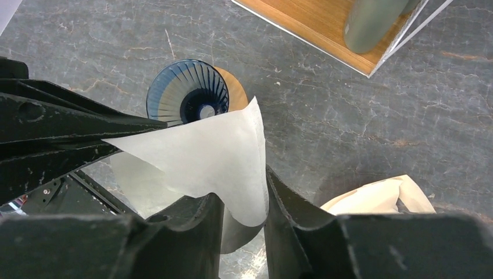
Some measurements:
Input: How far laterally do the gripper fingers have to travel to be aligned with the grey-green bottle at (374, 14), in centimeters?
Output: About 17.2 centimeters to the right, I think.
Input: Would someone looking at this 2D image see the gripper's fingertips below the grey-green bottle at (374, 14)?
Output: Yes.
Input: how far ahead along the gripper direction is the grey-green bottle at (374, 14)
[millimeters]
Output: About 251 millimeters, forward only.
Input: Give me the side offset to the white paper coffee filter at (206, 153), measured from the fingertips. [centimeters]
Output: From here, 2.2 centimeters to the left.
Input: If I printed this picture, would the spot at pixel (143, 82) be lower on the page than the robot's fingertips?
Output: No.
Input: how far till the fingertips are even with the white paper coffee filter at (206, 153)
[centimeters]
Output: 1.1 centimeters more.
